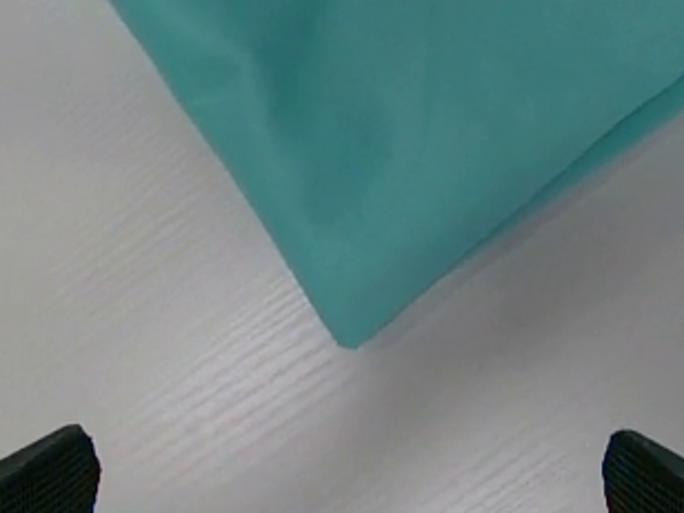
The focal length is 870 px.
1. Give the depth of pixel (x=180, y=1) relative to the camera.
approximately 290 millimeters
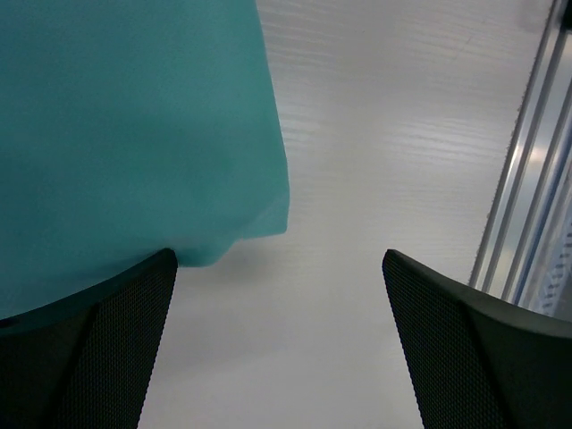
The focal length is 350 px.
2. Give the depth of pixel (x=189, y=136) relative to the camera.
approximately 159 millimeters
